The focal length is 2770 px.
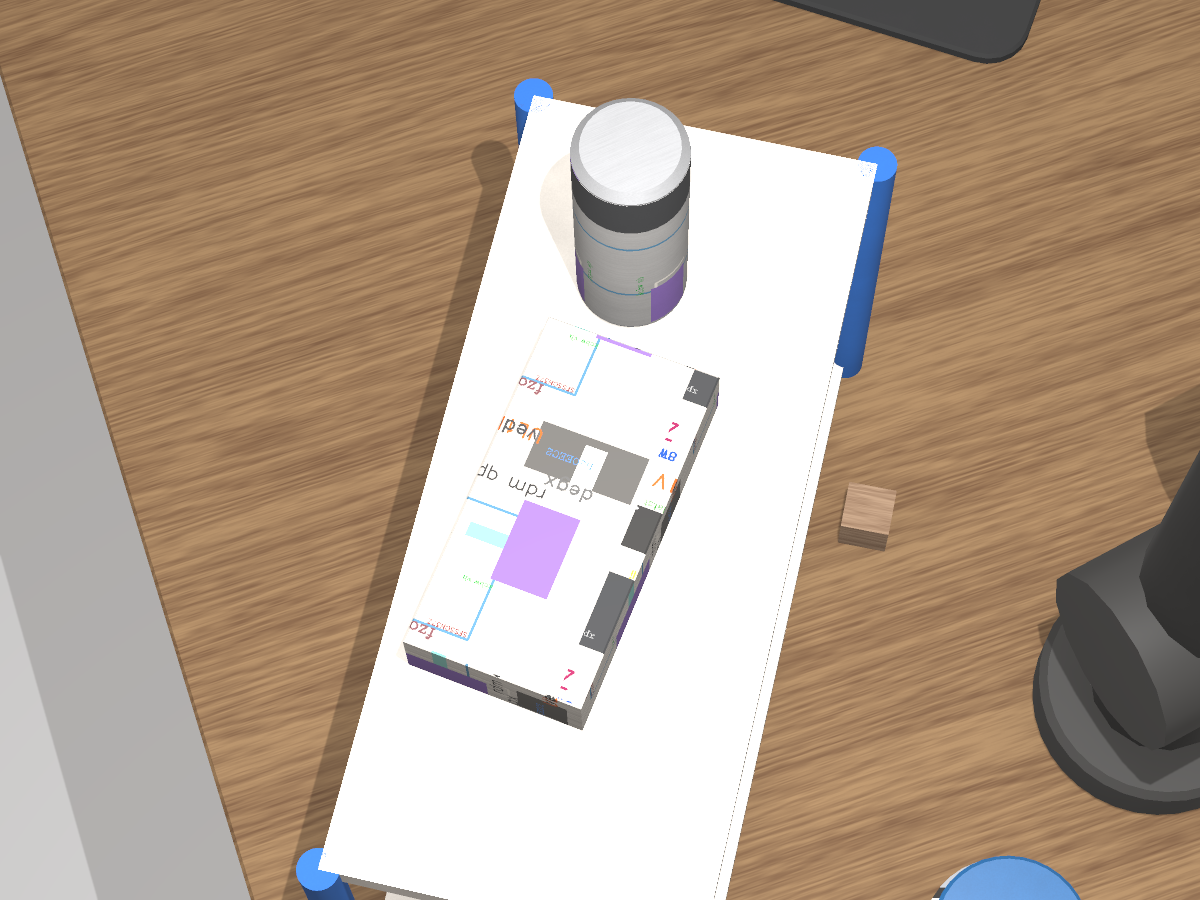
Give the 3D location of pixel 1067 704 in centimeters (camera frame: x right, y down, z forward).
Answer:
(24.6, 13.4, 145.9)

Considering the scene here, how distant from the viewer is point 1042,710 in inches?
57.73

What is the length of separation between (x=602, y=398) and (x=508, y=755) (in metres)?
0.169

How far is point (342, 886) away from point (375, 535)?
33.2 cm

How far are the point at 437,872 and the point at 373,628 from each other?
31.2 cm

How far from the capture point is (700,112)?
163.7 cm

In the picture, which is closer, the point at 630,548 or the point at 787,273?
the point at 630,548

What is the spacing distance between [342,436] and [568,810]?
0.391m

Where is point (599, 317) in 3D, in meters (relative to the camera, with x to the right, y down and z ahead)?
(0.000, -0.063, 1.320)

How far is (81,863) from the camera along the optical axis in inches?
93.12

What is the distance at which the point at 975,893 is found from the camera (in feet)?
4.361

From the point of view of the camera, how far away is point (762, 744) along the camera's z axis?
1490 mm

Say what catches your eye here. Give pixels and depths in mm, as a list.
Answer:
- box (563, 523): 1248 mm

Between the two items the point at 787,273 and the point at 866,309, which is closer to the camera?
the point at 787,273

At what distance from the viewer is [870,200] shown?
136.9 cm

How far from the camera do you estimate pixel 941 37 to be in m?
1.642

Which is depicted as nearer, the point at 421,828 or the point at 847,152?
the point at 421,828

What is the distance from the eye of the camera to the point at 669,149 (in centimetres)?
120.7
